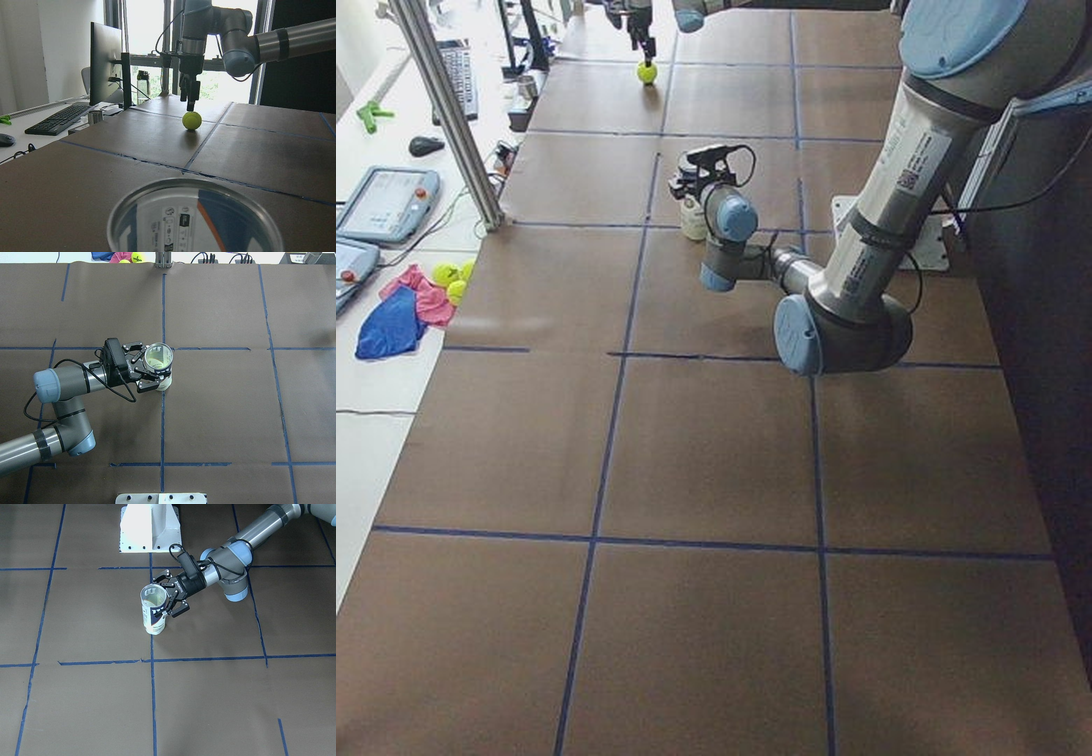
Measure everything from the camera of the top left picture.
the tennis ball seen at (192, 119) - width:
6.6 centimeters
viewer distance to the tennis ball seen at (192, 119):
81.7 centimeters
